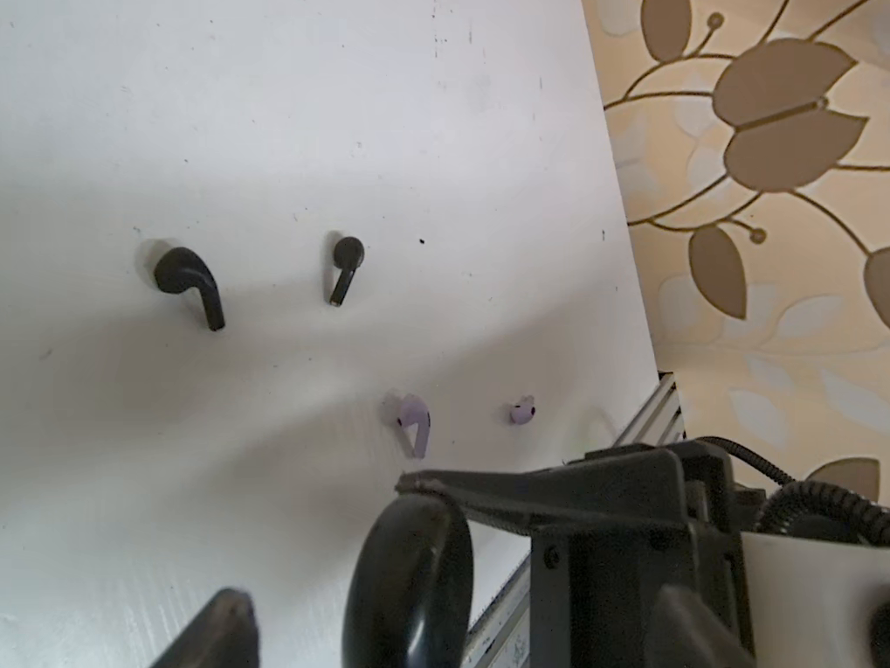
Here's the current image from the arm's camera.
<question>Suppose the black earbuds at (186, 285) gets towed away from the lavender earbuds at (417, 417). Which side of the black earbuds at (186, 285) is at the front, right or left?</question>
<answer>left</answer>
<question>Shifting the black earbuds at (186, 285) which way, left or right in the camera view, would widen the horizontal gap between it and the lavender earbuds at (417, 417)?</question>
<answer>left</answer>
<question>Sweeping a ruler's edge bottom-to-top across the picture, which object does it meet first, the lavender earbuds at (417, 417) or the black earbuds at (186, 285)?</question>
<answer>the lavender earbuds</answer>
